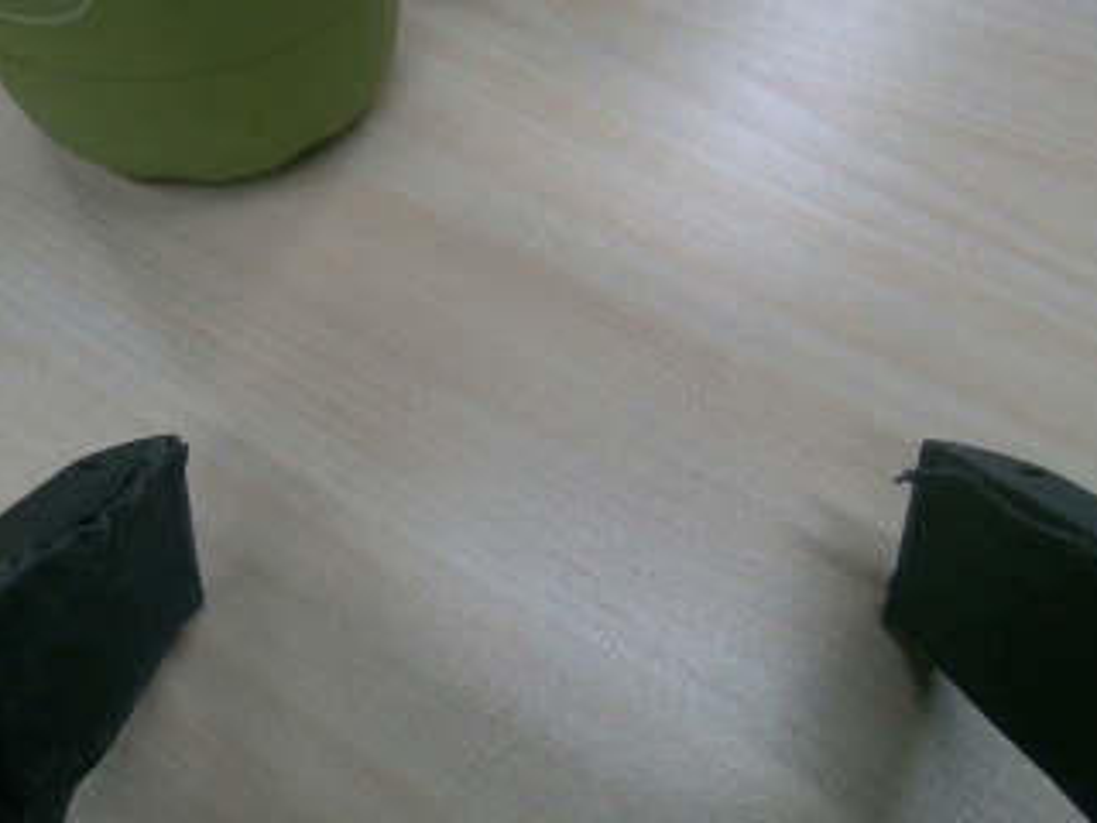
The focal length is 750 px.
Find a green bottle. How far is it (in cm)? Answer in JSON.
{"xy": [186, 90], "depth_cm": 10.7}
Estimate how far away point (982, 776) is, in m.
0.090
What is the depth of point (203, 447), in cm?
10.8
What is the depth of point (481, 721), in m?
0.092
